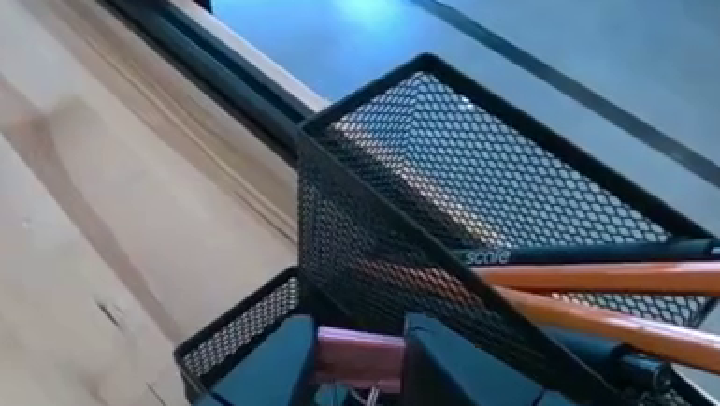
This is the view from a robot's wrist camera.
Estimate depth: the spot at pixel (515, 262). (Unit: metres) roughly 0.169 m
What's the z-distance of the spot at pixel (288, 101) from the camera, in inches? roughly 11.8 in
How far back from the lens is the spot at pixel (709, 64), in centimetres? roughly 196.9 cm
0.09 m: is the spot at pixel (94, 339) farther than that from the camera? yes
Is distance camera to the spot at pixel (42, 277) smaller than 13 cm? no
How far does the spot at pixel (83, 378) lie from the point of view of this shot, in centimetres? roughly 21.1 cm
